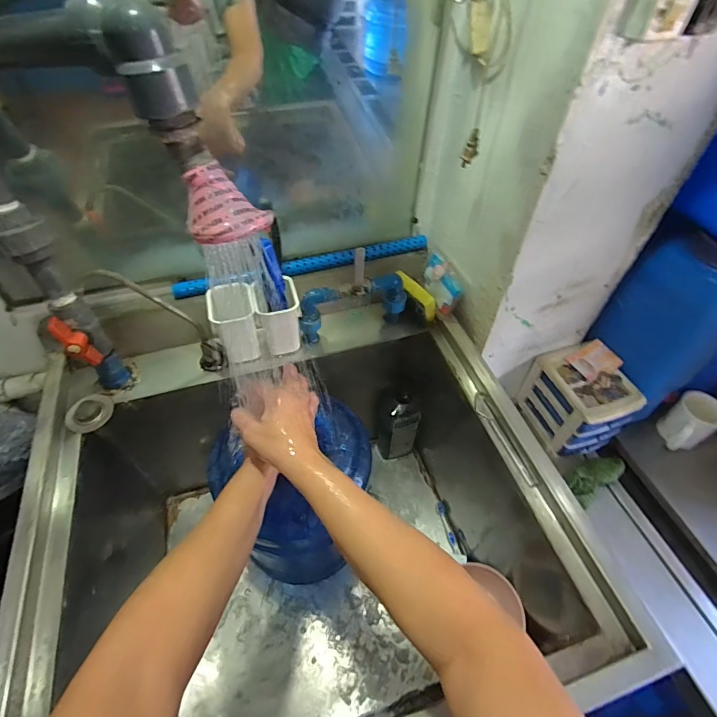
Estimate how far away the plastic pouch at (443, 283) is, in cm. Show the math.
Opposite edges: (428, 256), (455, 307)
Real size ≈ 10.6 cm
Size in pixels = √((455 - 428)² + (307 - 256)²) = 58 px
Focal length ≈ 420 px
Distance = focal length × real size / size in pixels = 420 × 10.6 / 58 = 76.8 cm
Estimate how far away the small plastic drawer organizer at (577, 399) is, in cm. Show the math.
Opposite edges: (535, 358), (610, 439)
Real size ≈ 22.7 cm
Size in pixels = √((610 - 535)² + (439 - 358)²) = 110 px
Distance = focal length × real size / size in pixels = 420 × 22.7 / 110 = 86.7 cm
